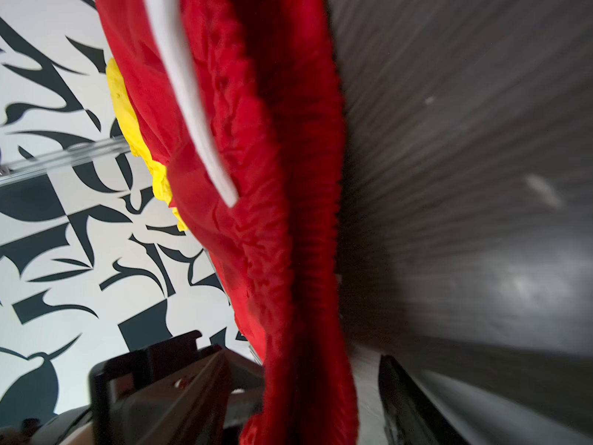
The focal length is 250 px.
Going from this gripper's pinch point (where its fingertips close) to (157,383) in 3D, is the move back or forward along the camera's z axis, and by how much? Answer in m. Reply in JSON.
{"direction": "forward", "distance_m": 0.045}

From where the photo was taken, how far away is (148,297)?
0.759 metres

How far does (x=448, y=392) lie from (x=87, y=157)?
3.236 feet

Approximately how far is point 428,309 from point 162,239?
86.3 centimetres

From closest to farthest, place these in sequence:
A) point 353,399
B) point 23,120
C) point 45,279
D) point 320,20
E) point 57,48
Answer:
1. point 320,20
2. point 353,399
3. point 57,48
4. point 23,120
5. point 45,279

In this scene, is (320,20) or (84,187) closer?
(320,20)

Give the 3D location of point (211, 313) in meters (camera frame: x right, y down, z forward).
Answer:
(-0.272, 0.275, 0.809)

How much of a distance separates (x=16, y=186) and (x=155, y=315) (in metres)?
0.490

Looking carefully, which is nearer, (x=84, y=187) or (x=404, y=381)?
(x=404, y=381)

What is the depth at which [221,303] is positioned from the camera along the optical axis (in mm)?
826

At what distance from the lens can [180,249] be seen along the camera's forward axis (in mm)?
814

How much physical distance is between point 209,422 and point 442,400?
77 millimetres

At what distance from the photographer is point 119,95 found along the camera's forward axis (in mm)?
508

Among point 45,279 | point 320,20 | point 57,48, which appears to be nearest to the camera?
point 320,20

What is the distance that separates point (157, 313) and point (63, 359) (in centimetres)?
22.6

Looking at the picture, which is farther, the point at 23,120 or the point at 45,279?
the point at 45,279

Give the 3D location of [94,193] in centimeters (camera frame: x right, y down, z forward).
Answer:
(-59.6, -8.0, 76.1)

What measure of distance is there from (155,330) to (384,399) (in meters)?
0.839

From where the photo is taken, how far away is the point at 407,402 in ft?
0.222

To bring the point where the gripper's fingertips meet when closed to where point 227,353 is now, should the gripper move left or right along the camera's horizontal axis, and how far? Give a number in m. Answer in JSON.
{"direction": "left", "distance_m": 0.042}

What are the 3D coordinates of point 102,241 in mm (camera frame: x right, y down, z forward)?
(-562, 53, 747)

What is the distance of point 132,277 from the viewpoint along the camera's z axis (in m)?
0.755

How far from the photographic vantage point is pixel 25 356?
645 millimetres

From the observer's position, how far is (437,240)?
6.0 centimetres

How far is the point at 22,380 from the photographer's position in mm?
634

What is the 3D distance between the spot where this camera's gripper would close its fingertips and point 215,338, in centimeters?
80.7

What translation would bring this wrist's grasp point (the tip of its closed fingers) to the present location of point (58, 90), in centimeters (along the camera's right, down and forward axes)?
(-52.7, -32.5, 47.9)
